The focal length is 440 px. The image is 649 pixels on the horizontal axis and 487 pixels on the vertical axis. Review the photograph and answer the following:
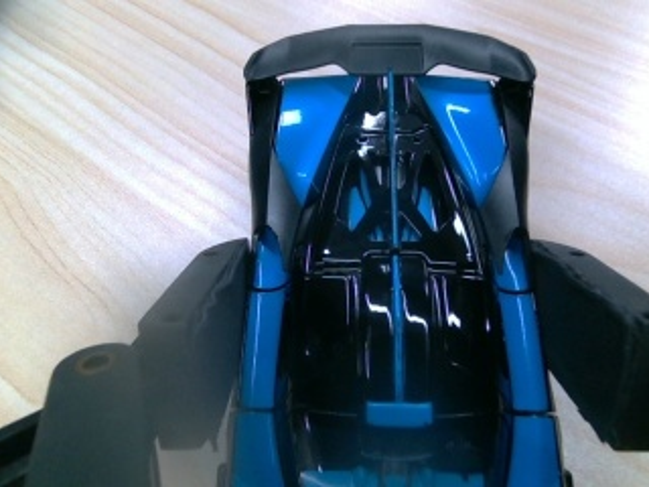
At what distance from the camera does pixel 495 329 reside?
0.251 ft

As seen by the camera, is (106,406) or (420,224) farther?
(420,224)

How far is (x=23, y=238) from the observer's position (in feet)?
0.46

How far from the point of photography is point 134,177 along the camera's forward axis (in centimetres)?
14.8

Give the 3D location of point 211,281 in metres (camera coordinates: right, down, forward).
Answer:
(-0.019, 0.007, 0.077)

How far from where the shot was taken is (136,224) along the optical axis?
140 millimetres

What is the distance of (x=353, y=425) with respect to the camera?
7.5 cm

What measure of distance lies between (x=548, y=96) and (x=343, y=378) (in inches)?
5.32

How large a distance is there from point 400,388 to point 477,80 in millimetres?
61

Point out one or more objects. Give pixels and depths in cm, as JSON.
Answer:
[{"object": "blue toy car", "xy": [390, 244], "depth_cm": 7.9}]

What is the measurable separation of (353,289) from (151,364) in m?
0.03

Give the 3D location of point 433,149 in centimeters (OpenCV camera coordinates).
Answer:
(2.1, -1.8, 8.3)

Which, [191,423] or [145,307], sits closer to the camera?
[191,423]

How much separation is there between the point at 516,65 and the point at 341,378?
70 millimetres

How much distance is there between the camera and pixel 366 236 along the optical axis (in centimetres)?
8.1

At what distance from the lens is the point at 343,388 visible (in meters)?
0.08

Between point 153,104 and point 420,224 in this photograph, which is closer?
point 420,224

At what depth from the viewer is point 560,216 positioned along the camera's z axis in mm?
133
